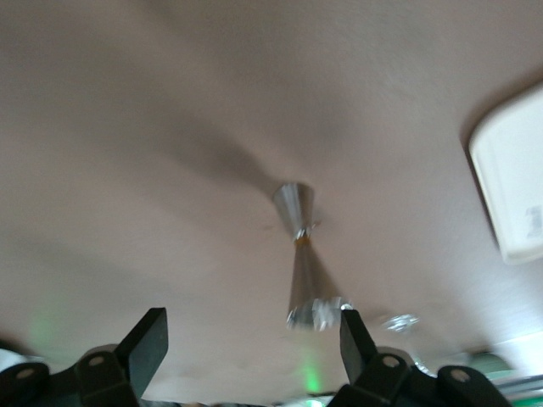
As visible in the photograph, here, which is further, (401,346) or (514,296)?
(401,346)

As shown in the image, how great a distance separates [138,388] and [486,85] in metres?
0.28

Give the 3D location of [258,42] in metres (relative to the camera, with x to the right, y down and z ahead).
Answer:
(-0.009, -0.098, 0.195)

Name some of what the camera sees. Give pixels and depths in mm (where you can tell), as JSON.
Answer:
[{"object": "metal measuring cup", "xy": [302, 253]}, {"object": "glass", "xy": [398, 322]}, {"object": "tray", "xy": [508, 183], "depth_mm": 329}]

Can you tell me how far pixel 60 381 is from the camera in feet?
0.34

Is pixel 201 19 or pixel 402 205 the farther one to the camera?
pixel 402 205

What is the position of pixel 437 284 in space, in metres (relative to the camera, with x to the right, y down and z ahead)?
(0.255, 0.121, 0.512)

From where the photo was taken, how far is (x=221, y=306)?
47.0cm

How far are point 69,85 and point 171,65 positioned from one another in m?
0.06

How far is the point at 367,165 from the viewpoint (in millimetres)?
288

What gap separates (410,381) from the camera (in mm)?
102

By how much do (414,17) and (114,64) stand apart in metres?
0.18

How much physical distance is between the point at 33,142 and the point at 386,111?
0.25 m

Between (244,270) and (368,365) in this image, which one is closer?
(368,365)

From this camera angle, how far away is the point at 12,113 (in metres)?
0.21

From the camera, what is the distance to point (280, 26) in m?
0.19

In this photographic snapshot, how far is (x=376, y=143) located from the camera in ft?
0.89

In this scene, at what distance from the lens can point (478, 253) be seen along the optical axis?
17.68 inches
